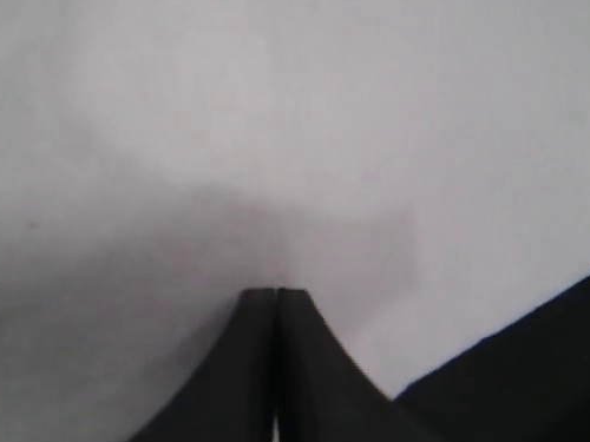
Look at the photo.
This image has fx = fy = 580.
camera to point (223, 434) distance pls 71mm
Let me know whether point (525, 287) is farther from the camera than 80mm. Yes or no? yes
Distance of point (150, 402) from the lens? 107mm
Give the depth of point (191, 228) relative to the camera. 110mm
